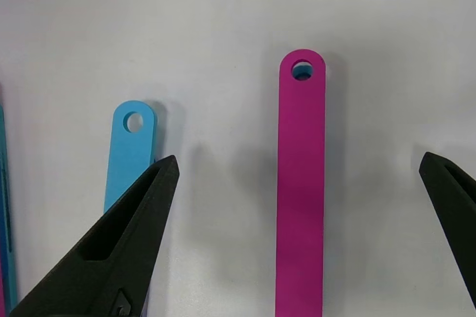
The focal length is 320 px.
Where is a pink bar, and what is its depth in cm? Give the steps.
Pixel: (300, 194)
Edges: (277, 196), (324, 197)
Span in pixels = sqrt((324 - 277)**2 + (197 - 196)**2) = 47 px
Physical span ~ 1.9 cm
Depth = focal length * physical span / span in pixels = 320 * 1.9 / 47 = 12.9 cm
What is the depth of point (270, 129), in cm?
14.6
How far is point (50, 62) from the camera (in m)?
0.160
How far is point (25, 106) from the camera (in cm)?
16.1
